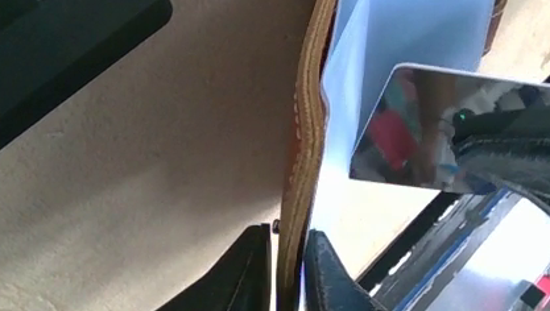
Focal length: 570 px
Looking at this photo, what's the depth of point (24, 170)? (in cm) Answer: Point (24, 170) sits about 12.5 centimetres away.
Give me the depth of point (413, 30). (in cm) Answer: The depth is 17.1 centimetres.
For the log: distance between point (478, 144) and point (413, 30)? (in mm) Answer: Around 41 millimetres, point to point.
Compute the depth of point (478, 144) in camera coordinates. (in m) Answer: It's 0.154 metres away.
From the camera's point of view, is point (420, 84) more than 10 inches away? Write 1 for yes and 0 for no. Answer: 0
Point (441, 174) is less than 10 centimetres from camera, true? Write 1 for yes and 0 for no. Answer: 0
